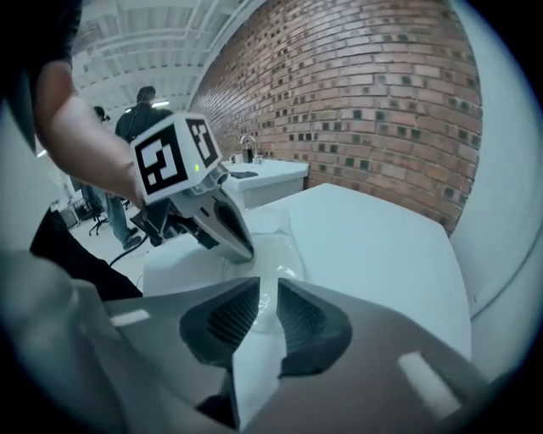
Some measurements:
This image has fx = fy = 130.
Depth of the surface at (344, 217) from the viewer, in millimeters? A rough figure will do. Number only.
350
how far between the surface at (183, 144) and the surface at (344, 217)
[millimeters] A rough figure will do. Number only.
399
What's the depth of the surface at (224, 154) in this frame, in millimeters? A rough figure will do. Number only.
1705
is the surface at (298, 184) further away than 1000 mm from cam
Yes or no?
No.
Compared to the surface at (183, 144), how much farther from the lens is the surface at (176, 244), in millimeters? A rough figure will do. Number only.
171
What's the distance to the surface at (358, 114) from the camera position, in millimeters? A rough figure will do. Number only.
437
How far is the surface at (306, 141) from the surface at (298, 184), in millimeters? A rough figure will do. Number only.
274
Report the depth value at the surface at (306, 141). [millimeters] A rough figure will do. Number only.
719
